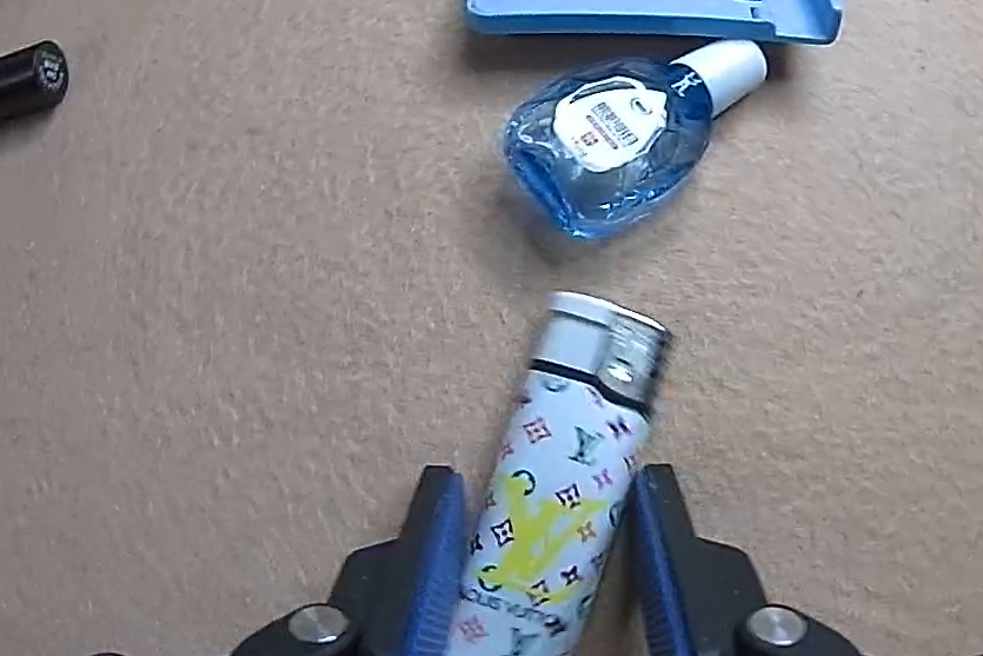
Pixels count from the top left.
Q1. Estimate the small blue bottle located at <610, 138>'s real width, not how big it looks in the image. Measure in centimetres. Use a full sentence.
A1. The breadth of the small blue bottle located at <610, 138> is about 2.7 cm.

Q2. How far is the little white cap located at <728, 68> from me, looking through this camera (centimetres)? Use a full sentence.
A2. Along the camera's viewing axis, the little white cap located at <728, 68> is 13.6 cm out.

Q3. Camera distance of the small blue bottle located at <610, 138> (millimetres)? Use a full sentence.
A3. The small blue bottle located at <610, 138> has a depth from the camera of 126 mm.

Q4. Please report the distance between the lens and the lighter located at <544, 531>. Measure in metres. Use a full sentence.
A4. The lighter located at <544, 531> is at a depth of 0.113 m.

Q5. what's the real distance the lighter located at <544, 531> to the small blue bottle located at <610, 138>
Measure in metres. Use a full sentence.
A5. The vector from the lighter located at <544, 531> to the small blue bottle located at <610, 138> has a length of 0.068 m.

